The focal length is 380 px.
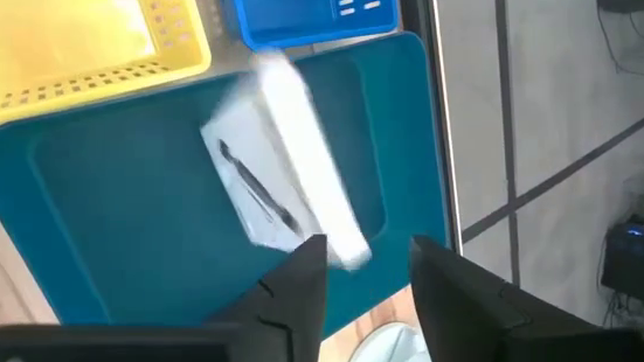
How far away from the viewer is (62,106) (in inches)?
6.72

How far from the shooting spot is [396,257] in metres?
0.325

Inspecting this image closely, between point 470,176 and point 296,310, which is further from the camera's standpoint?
point 470,176

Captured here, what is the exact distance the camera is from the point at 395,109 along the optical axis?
11.97 inches

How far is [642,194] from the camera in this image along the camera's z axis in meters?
2.892

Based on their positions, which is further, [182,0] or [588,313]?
[588,313]

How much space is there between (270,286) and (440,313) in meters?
0.038

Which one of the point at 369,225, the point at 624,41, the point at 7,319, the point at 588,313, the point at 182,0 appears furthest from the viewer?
the point at 588,313

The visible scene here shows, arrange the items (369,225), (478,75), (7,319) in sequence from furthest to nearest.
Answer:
(478,75) → (369,225) → (7,319)

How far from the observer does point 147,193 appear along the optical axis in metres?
0.249

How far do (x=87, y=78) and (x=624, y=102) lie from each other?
10.548 feet

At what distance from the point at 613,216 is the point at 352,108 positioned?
3.258m

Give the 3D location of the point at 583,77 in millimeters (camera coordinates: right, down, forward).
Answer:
(1534, -607, 2165)

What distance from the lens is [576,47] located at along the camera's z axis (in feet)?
6.793

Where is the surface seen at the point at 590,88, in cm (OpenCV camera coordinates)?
(162.3, -56.1, 222.8)

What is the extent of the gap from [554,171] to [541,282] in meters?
0.710

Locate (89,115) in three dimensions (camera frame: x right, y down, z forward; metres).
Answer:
(-0.135, -0.038, 0.224)

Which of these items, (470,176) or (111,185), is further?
(470,176)

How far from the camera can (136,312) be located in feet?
0.845

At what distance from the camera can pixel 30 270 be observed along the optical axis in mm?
165

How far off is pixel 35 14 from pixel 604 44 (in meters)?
2.847

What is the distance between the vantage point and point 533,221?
214.1 centimetres

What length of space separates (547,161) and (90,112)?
2356 mm
